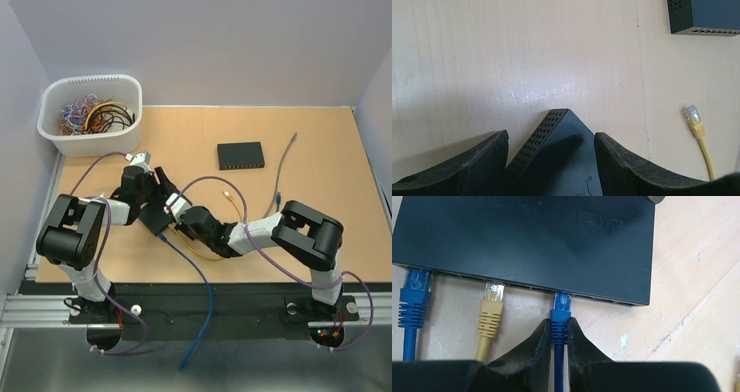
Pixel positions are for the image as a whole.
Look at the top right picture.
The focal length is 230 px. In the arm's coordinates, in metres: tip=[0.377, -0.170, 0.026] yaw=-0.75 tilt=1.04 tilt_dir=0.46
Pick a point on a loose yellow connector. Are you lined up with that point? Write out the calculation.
Loose yellow connector: pixel (691, 117)
Where the gripper would land if lowered straight down: (551, 136)
Error right in the picture ≈ 0.199 m
Error up in the picture ≈ 0.014 m
Picture right, in the arm's axes = (cos(yaw), sin(yaw)) = (cos(-0.75), sin(-0.75)) = (0.732, -0.682)
Picture up, in the arm's axes = (-sin(yaw), cos(yaw)) = (0.682, 0.732)
Move = error right · picture right + error up · picture up = 0.199 · (0.732, -0.682) + 0.014 · (0.682, 0.732) = (0.155, -0.125) m
Target = tip + move = (0.377, -0.170) + (0.155, -0.125) = (0.532, -0.295) m
Distance to move = √(0.155² + (-0.125)²) = 0.199 m
Lined up (within 0.02 m)? 0.199 ≥ 0.02, so no
